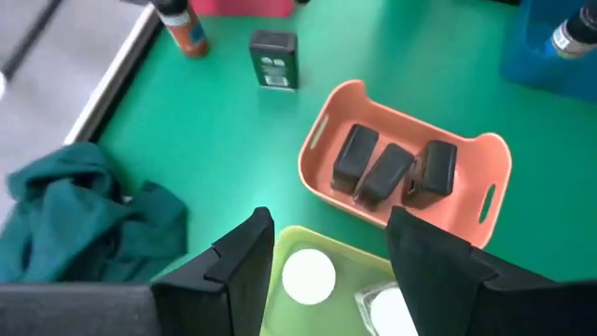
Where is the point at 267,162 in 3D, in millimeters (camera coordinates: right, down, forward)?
(-46, -11, 412)

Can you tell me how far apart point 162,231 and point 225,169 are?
109 millimetres

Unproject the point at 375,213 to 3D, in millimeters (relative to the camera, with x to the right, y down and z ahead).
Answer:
(92, 52, 374)

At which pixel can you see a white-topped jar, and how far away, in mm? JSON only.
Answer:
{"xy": [310, 276], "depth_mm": 261}

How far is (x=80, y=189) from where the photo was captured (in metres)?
0.334

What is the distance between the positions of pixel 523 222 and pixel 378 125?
0.219 m

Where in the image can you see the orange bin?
(407, 177)

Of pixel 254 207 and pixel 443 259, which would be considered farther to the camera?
pixel 254 207

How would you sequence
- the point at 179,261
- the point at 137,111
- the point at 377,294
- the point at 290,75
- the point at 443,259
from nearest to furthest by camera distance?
the point at 443,259 < the point at 377,294 < the point at 179,261 < the point at 290,75 < the point at 137,111

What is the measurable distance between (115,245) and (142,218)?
0.041 metres

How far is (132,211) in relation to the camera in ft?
1.181

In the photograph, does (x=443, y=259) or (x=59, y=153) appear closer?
(x=443, y=259)

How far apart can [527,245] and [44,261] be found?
0.546 m

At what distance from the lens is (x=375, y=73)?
1.479 feet

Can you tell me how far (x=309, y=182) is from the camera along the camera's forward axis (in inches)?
13.89

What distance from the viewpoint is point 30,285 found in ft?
0.117

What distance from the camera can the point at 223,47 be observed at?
1.554 ft

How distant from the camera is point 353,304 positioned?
35.0 cm

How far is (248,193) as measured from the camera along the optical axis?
0.400 m
